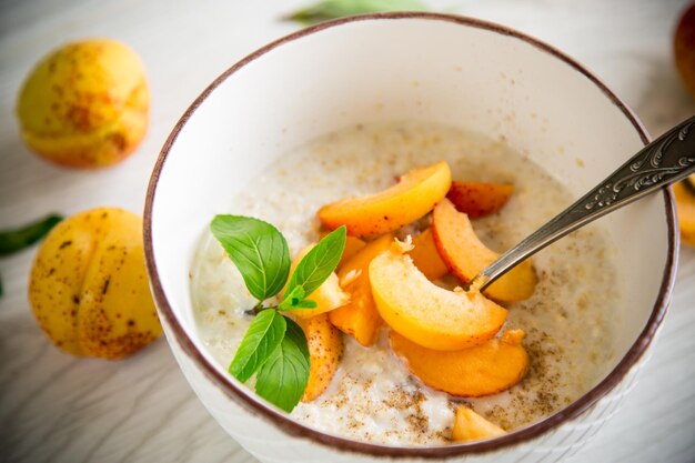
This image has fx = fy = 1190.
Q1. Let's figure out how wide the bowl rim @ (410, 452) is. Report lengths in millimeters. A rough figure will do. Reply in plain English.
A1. That'd be about 131mm.

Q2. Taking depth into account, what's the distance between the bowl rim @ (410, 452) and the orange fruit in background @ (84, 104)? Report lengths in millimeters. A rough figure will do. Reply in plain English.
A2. Around 201mm, point to point.

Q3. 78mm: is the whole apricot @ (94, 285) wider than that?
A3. nope

